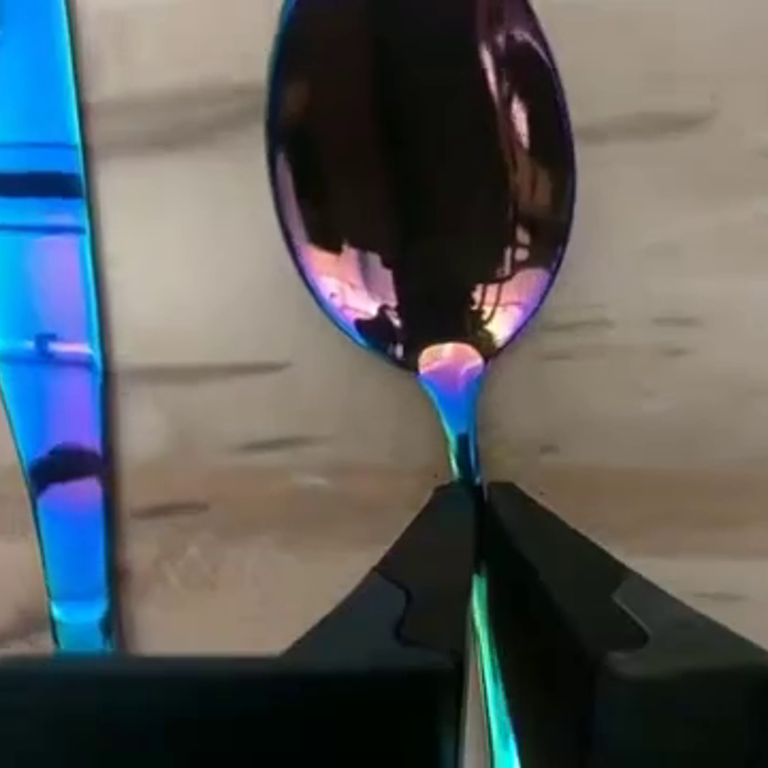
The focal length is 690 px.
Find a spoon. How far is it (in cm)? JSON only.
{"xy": [419, 137], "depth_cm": 9.4}
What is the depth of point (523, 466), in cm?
10.8
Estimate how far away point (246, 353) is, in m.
0.108
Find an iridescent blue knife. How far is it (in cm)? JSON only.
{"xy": [16, 71], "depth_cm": 10.3}
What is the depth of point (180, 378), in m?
0.109
